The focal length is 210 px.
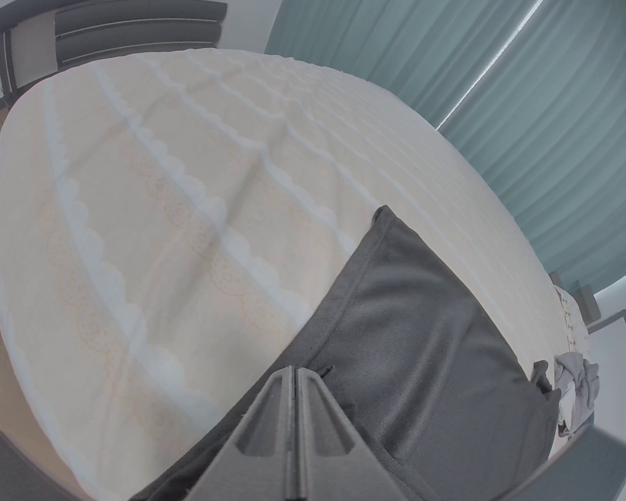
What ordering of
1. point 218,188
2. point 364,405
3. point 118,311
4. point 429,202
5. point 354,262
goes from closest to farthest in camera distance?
point 118,311, point 364,405, point 218,188, point 354,262, point 429,202

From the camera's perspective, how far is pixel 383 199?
0.792 feet

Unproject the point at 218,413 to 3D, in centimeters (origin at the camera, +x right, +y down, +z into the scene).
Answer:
(-4.3, 7.6, 7.7)

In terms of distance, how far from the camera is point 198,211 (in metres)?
0.126

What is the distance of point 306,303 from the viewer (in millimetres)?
131

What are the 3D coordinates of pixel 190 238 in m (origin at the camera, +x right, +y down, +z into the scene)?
(-0.073, -0.008, 0.114)

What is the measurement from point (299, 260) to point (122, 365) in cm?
12.0

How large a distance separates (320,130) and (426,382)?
0.996 ft

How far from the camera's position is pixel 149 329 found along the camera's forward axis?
8.1 centimetres

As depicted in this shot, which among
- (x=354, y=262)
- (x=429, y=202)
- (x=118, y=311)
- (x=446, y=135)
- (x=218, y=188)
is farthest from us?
(x=446, y=135)

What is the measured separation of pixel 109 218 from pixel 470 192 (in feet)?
2.379

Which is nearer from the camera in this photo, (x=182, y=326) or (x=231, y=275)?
(x=182, y=326)

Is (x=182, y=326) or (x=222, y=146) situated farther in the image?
(x=222, y=146)

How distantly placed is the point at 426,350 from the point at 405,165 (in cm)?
30.9

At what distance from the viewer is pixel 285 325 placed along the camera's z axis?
0.117 meters

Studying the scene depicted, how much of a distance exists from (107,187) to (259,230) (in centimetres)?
11.3

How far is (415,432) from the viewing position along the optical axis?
0.107 metres

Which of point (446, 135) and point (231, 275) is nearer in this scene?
point (231, 275)

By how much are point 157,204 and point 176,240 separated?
0.032 metres

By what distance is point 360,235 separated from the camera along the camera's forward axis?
0.188 m

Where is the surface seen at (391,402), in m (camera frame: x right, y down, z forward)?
(0.053, 0.097, 0.115)

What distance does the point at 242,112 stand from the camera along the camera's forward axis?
0.728ft

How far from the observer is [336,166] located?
0.765ft
